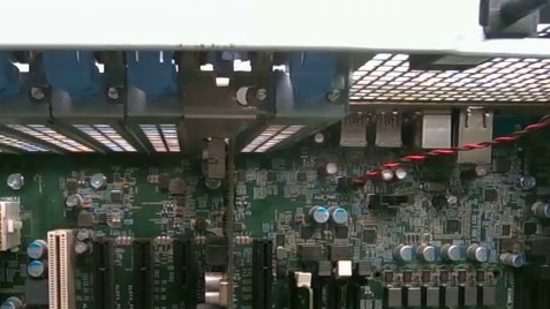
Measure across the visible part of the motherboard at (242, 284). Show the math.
Real size ≈ 27.5 cm
Endpoints: (0, 278), (514, 292)
Size in the image = √((514 − 0)² + (292 − 278)²) = 514 px
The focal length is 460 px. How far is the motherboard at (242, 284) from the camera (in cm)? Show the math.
Distance = focal length × real size ÷ size in the image = 460 × 27.5 ÷ 514 = 24.6 cm
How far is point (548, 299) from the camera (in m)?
0.24
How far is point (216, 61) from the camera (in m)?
0.12
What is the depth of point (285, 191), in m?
0.24
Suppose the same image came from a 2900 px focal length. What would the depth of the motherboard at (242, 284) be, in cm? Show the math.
Distance = focal length × real size ÷ size in the image = 2900 × 27.5 ÷ 514 = 155.2 cm
